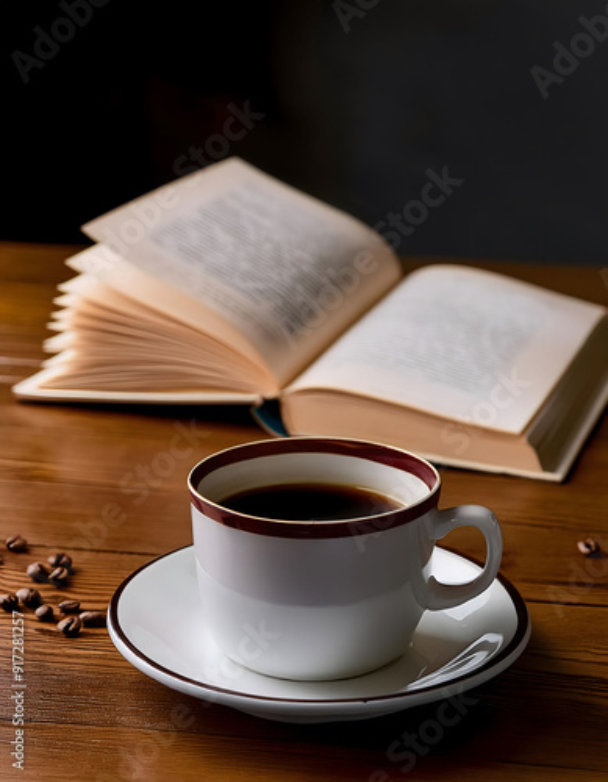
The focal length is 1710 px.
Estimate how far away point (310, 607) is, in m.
0.55
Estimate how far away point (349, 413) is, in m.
0.84
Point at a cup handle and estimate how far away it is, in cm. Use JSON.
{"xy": [493, 554], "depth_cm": 57.7}
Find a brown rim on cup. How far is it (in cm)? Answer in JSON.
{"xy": [329, 524], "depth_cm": 53.8}
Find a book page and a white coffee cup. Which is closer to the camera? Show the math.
Book page: pixel (255, 258), depth ≈ 94.3 cm
White coffee cup: pixel (325, 560), depth ≈ 54.3 cm
Compare the depths: 54.3 < 94.3
Answer: white coffee cup
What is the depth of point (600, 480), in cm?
78.9
